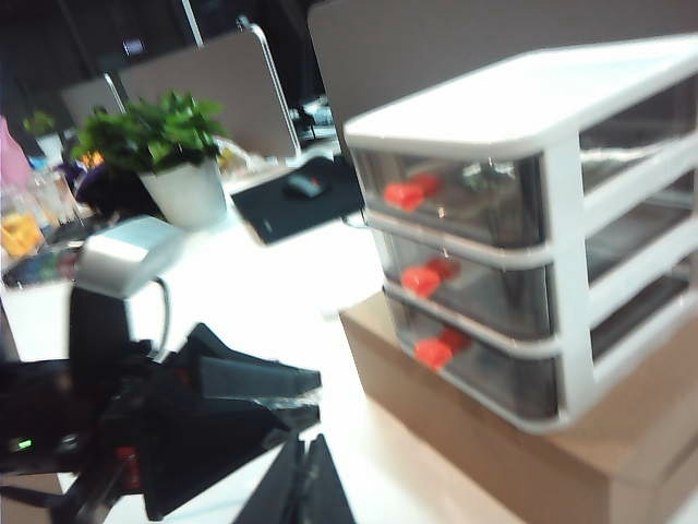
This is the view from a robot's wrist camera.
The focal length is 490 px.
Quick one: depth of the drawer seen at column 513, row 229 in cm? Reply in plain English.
In camera coordinates, the drawer seen at column 513, row 229 has a depth of 21.7 centimetres.
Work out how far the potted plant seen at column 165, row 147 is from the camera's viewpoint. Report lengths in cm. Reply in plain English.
Relative to the camera, the potted plant seen at column 165, row 147 sits at a depth of 89.5 centimetres.
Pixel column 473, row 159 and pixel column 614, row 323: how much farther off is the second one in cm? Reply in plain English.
From the viewpoint, pixel column 614, row 323 is farther than pixel column 473, row 159 by approximately 6.6 centimetres.
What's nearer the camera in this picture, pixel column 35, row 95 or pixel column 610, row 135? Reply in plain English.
Of pixel column 35, row 95 and pixel column 610, row 135, the camera is closer to pixel column 610, row 135.
